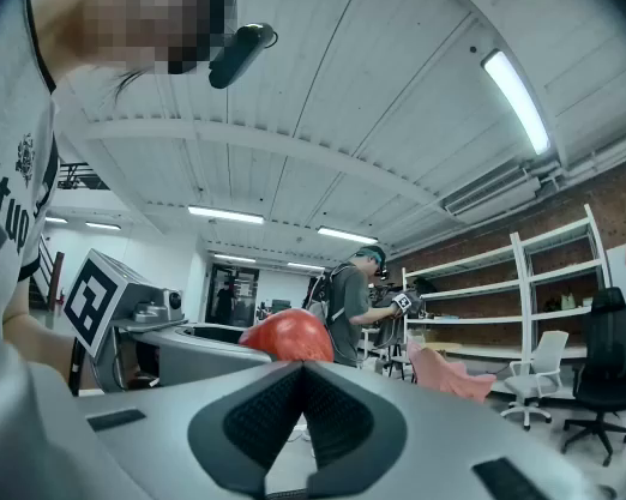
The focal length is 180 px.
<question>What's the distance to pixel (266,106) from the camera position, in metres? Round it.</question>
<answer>1.32 metres, roughly.</answer>
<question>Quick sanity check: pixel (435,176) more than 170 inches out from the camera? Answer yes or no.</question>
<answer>no</answer>
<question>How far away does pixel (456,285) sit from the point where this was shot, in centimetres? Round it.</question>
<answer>The depth is 244 centimetres.</answer>
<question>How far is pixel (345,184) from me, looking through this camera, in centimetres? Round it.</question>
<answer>I'd estimate 225 centimetres.</answer>
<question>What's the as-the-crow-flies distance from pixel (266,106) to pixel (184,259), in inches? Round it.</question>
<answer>Straight line: 140 inches.</answer>
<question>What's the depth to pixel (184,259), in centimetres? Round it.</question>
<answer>Its depth is about 347 centimetres.</answer>
